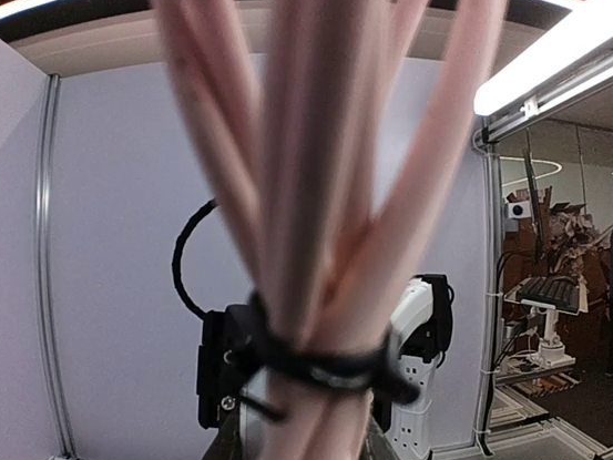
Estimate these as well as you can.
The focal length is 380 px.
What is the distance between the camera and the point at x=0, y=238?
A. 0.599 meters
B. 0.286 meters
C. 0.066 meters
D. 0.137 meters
A

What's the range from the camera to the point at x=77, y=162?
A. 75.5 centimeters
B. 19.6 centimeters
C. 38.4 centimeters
A

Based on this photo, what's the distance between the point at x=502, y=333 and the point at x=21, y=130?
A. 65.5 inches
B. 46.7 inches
B

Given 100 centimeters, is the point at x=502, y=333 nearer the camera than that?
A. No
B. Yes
B

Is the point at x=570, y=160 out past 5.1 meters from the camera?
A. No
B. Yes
A

